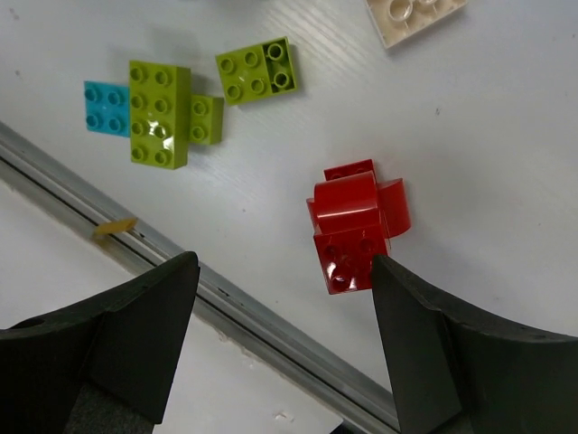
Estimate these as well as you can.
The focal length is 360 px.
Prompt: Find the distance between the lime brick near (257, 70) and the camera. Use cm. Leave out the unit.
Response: 21.8

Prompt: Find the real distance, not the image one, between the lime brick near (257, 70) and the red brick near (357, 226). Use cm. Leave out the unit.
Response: 12.1

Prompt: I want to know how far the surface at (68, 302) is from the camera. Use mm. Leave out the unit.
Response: 328

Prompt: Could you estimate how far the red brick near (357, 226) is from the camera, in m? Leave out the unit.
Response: 0.162

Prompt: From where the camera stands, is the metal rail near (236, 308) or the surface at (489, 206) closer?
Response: surface at (489, 206)

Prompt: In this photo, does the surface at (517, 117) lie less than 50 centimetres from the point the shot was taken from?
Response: yes

